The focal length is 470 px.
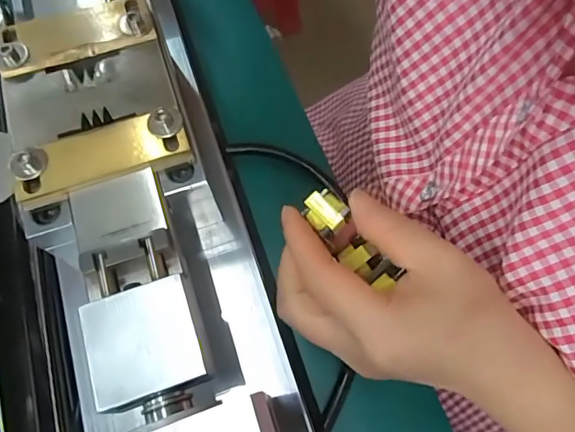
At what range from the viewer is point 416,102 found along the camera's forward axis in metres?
0.258

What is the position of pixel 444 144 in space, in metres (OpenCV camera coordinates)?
(0.083, -0.038, 0.246)

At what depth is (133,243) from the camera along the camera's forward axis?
195 mm

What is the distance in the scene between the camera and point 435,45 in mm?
238

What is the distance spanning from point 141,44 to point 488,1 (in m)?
0.167

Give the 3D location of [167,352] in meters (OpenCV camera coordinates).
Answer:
(-0.044, 0.050, 0.176)

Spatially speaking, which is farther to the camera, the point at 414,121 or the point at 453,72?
the point at 414,121

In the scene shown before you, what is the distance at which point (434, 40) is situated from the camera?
9.29 inches

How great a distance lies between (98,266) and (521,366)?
0.186m

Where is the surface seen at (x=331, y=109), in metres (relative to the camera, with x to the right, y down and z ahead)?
(0.045, -0.108, 0.477)

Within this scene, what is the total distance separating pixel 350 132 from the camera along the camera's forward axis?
43.1 cm

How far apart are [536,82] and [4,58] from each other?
0.788 feet

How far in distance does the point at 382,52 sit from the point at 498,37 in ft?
0.307

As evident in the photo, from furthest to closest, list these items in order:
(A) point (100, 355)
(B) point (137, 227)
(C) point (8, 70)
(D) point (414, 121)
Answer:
(D) point (414, 121) > (C) point (8, 70) > (B) point (137, 227) > (A) point (100, 355)

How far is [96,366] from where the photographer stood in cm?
17.4

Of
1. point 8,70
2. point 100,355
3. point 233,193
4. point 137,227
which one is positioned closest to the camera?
point 100,355

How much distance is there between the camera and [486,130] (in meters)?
0.221

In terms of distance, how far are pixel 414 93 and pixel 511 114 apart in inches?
2.45

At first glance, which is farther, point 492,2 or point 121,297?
point 492,2

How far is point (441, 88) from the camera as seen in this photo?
0.246 meters

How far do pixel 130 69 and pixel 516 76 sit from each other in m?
0.181

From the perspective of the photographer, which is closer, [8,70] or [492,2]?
[492,2]

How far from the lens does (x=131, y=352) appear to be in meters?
0.176
